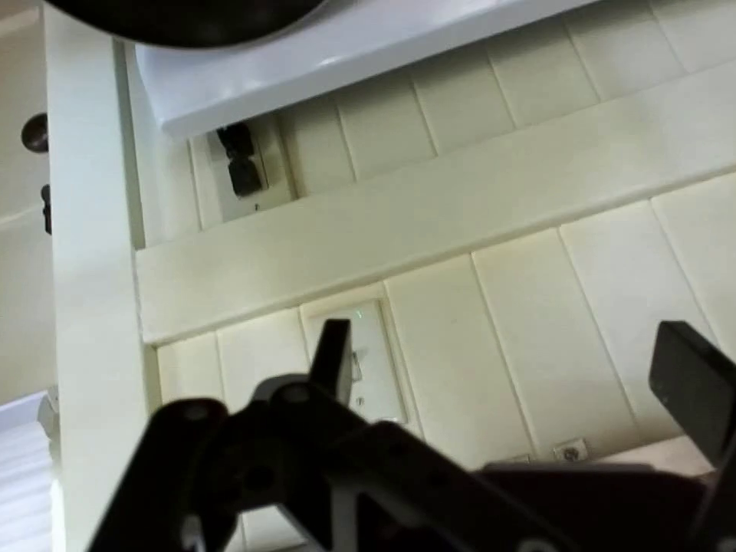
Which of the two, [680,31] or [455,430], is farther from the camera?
[680,31]

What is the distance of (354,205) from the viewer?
1.756ft

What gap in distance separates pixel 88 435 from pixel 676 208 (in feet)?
1.834

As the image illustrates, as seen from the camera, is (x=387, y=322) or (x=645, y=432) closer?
(x=645, y=432)

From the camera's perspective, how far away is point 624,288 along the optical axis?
0.462m

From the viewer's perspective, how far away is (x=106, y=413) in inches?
20.71

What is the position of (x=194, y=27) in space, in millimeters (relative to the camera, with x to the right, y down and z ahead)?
(-145, -209, 481)

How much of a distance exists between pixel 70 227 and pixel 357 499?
1.990 ft

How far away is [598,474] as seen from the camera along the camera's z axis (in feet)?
0.306

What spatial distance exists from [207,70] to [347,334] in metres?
0.452

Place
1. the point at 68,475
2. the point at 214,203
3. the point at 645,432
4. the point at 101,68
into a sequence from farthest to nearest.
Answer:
the point at 101,68
the point at 214,203
the point at 68,475
the point at 645,432

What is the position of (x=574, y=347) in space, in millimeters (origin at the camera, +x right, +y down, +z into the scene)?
(171, 59, 458)

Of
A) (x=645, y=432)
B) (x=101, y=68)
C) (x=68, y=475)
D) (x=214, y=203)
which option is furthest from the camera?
(x=101, y=68)

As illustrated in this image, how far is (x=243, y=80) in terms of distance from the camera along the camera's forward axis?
51.8 cm

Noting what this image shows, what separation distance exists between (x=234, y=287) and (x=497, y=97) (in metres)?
0.314

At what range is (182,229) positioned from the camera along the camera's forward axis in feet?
1.920

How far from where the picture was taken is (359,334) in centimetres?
50.0

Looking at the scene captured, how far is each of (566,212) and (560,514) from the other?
43.6 centimetres

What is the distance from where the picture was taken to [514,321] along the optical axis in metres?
0.475

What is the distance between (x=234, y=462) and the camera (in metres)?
0.111

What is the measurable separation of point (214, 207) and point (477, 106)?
0.930ft

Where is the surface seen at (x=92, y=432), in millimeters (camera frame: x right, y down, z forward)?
(-250, 143, 523)

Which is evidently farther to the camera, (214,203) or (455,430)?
(214,203)
